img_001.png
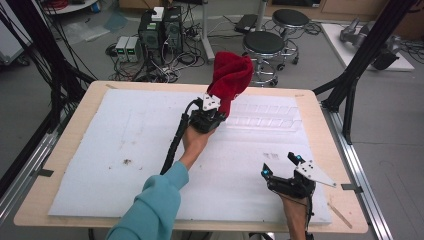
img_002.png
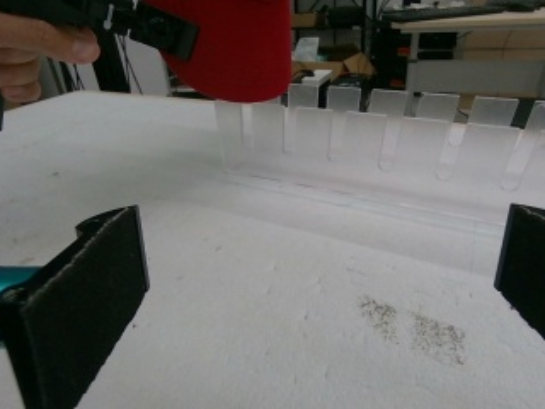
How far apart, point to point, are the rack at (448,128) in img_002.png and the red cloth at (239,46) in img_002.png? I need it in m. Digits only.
0.148
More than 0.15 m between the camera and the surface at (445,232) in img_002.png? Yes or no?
yes
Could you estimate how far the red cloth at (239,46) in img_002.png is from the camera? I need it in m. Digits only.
0.255
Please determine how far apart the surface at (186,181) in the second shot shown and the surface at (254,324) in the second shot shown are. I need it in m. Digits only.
0.178
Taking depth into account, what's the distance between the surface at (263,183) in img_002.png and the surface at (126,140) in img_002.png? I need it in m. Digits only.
0.206
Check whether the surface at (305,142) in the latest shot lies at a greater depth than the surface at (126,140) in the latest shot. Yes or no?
no
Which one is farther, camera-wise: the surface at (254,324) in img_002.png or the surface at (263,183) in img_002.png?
surface at (263,183) in img_002.png
